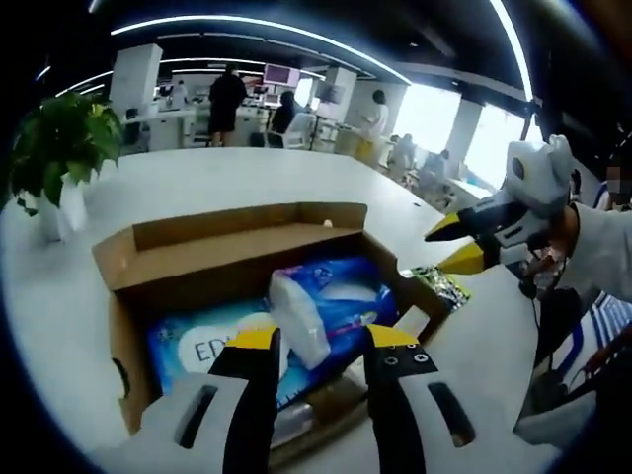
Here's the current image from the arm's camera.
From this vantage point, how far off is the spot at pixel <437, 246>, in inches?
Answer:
19.3 in
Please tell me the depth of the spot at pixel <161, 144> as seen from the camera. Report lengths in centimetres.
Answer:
193.6 cm
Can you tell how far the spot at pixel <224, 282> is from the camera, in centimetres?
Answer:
17.4 cm
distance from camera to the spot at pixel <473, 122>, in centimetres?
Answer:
315.3 cm
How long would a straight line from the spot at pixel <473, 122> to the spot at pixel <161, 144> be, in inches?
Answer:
223.5 in
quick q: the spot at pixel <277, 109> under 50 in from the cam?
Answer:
no
